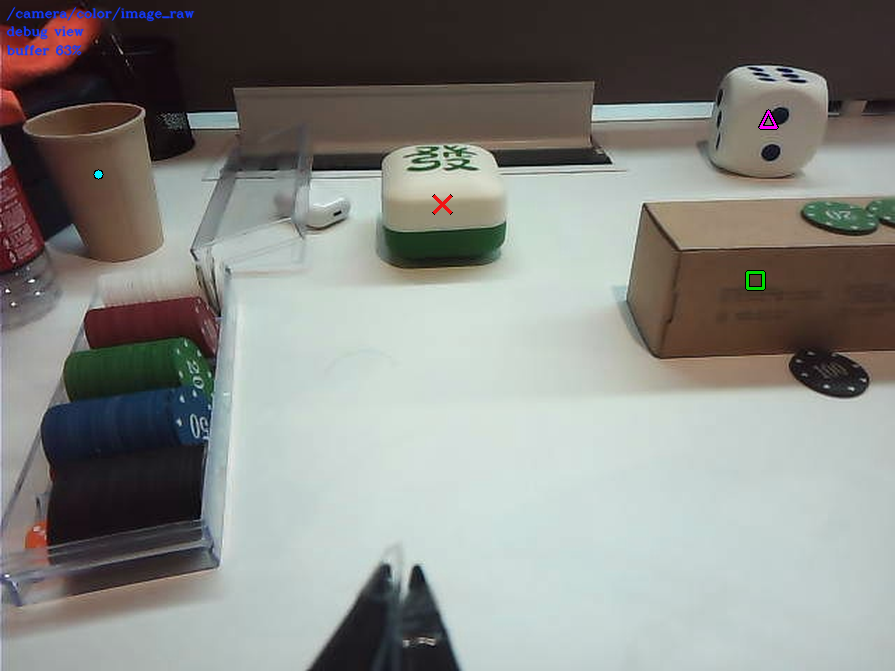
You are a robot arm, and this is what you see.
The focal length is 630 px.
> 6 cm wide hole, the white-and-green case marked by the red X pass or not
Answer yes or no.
No
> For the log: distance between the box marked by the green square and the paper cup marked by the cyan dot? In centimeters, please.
They're about 40.5 cm apart.
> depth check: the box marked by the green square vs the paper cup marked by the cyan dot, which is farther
The paper cup sits farther back.
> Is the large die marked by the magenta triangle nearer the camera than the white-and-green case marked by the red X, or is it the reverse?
The white-and-green case is in front.
